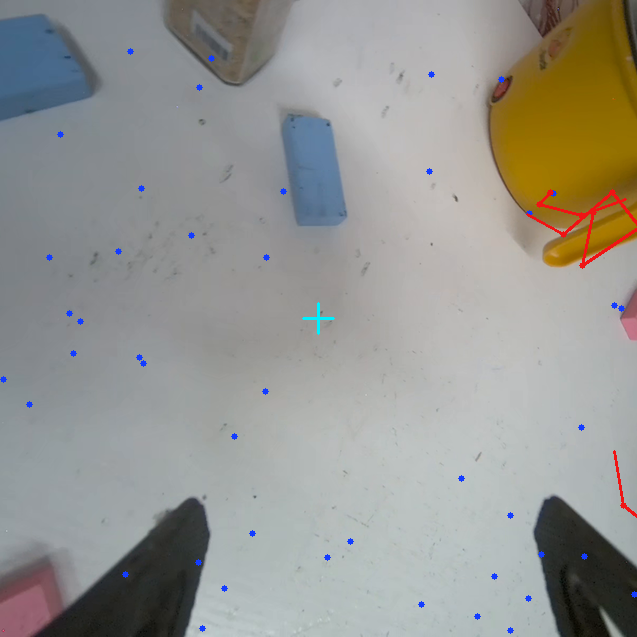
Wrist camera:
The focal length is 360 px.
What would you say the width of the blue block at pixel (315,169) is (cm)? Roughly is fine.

3

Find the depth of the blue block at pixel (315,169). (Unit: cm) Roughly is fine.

22

